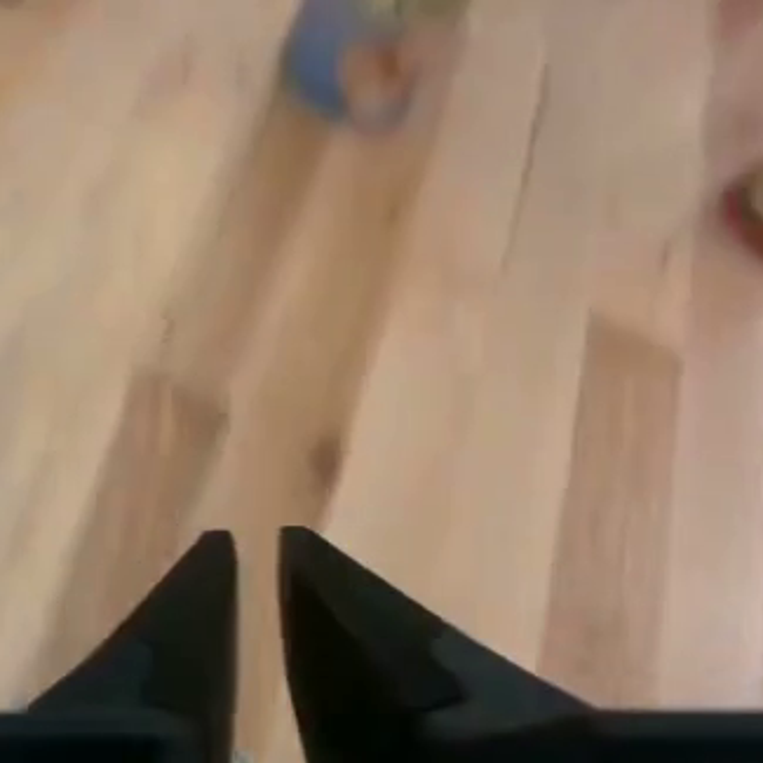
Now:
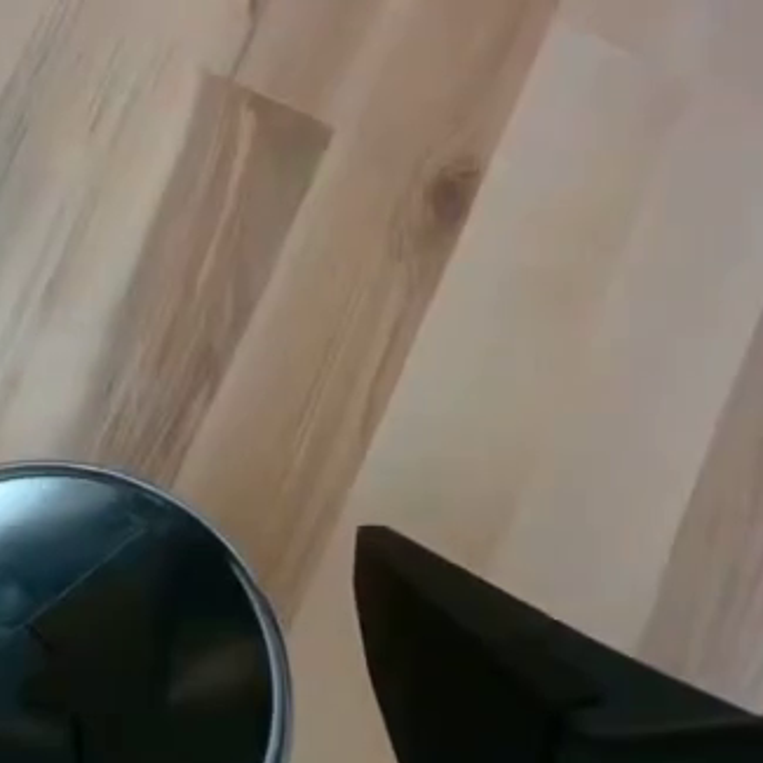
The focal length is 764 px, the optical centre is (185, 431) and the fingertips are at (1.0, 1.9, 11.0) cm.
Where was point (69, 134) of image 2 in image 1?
[31, 411]
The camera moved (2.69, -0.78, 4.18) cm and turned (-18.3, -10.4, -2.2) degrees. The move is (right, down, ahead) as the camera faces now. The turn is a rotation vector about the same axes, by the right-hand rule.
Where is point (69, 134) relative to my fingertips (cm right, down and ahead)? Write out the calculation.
Match in image 1: (31, 411)
Lens distortion: small
With the camera's turn undone = (31, 411) rotated by (18.3, 10.4, 2.2) degrees = (174, 155)
Shift in x = 174 - 69 = 105 px
Pixels from centre = 174 - 185 = -11 px
Depth = (focal length * move right - pixels from centre * move ahead) / shift = (764 * 2.69 - (-11) * 4.18) / 105 = (2055.16 - (-45.98)) / 105 = 2101.14 / 105 = 20.0 cm
Right of the camera = (x - centre x) * depth / focal length = (69 - 185) * 20.0 / 764 = -3.0 cm
Down from the camera = (y - centre y) * depth / focal length = (134 - 431) * 20.0 / 764 = -7.8 cm
From the fingertips = (right, down, depth) - fingertips = (-3.0, -7.8, 20.0) - (1.0, 1.9, 11.0) = (-4.0, -9.7, 9.0) cm
Between the fingers? no
